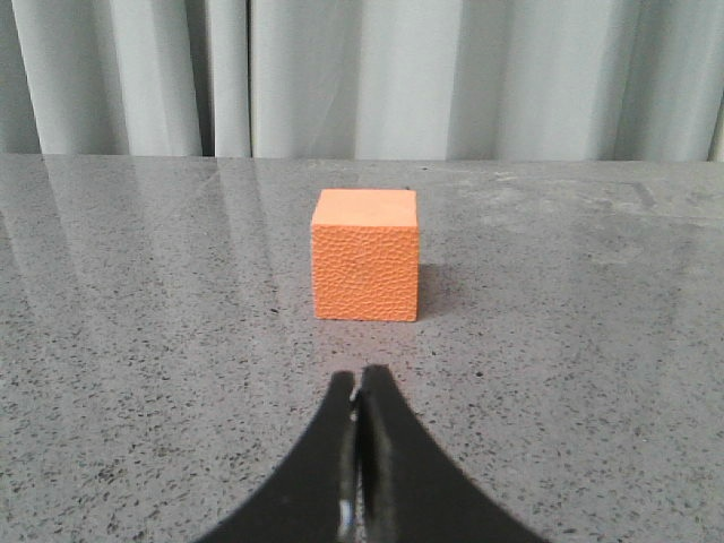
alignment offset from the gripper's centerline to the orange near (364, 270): left 0.1 cm, down 4.3 cm
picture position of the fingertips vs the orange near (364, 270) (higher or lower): lower
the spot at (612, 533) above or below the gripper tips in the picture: below
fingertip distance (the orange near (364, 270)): 19.3 cm
